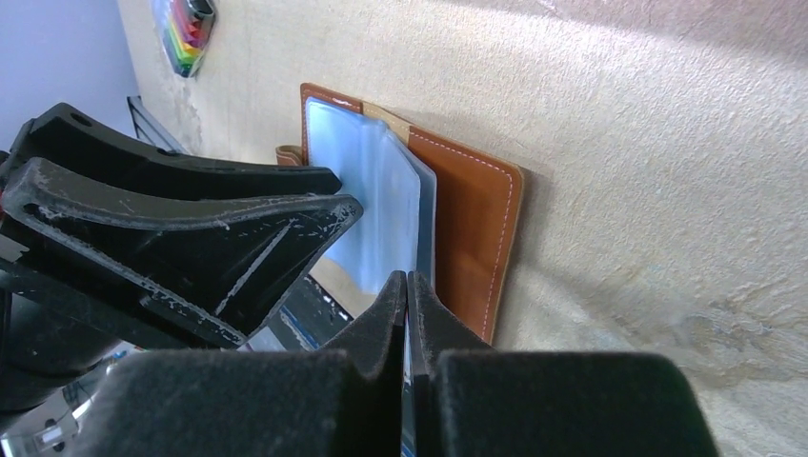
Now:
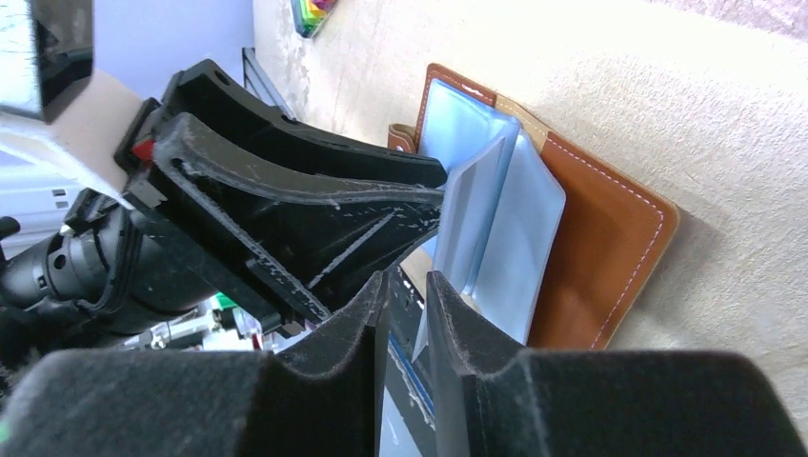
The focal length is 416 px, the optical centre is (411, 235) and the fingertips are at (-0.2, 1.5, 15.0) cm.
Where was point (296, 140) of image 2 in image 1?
[177, 171]
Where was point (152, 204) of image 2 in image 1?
[13, 257]
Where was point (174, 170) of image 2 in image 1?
[29, 217]
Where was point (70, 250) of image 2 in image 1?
out of view
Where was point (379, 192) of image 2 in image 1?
[269, 206]
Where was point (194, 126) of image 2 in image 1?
[47, 169]
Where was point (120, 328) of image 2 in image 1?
[8, 406]
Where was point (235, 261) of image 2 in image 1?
[129, 302]
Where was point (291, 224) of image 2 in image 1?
[183, 253]
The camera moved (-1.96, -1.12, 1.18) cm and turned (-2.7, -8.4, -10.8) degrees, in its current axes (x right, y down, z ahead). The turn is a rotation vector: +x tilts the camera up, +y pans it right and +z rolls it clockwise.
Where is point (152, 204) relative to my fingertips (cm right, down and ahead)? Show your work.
Match in image 1: (13, 257)
Lens distortion: small
Corrected for the turn = (13, 257) rotated by (2.7, 8.4, 10.8) degrees = (119, 175)
Shift in x = 119 - 152 = -33 px
Pixels from centre = 119 - 411 = -292 px
Depth = (focal length × move right - pixels from centre × move ahead) / shift = (416 × (-1.96) - (-292) × 1.18) / (-33) = (-815.36 - (-344.56)) / (-33) = -470.8 / (-33) = 14.3 cm
Right of the camera ≈ -9.1 cm
Down from the camera ≈ -1.1 cm
Offset = (right, down, depth) - fingertips = (-9.1, -1.1, 14.3) - (-0.2, 1.5, 15.0) = (-8.9, -2.6, -0.7) cm
Would closing now pinch that exact spot? no
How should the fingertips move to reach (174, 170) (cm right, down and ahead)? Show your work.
Match in image 1: (29, 217)
Lens distortion: small
Corrected for the turn = (29, 217) rotated by (2.7, 8.4, 10.8) degrees = (137, 142)
Shift in x = 137 - 174 = -37 px
Pixels from centre = 137 - 411 = -274 px
Depth = (focal length × move right - pixels from centre × move ahead) / shift = (416 × (-1.96) - (-274) × 1.18) / (-37) = (-815.36 - (-323.32)) / (-37) = -492.04 / (-37) = 13.3 cm
Right of the camera = (x - centre x) × depth / focal length = (174 - 411) × 13.3 / 416 = -7.6 cm
Down from the camera = (y - centre y) × depth / focal length = (170 - 235) × 13.3 / 416 = -2.1 cm
Offset = (right, down, depth) - fingertips = (-7.6, -2.1, 13.3) - (-0.2, 1.5, 15.0) = (-7.4, -3.6, -1.7) cm
Would closing now pinch that exact spot? no
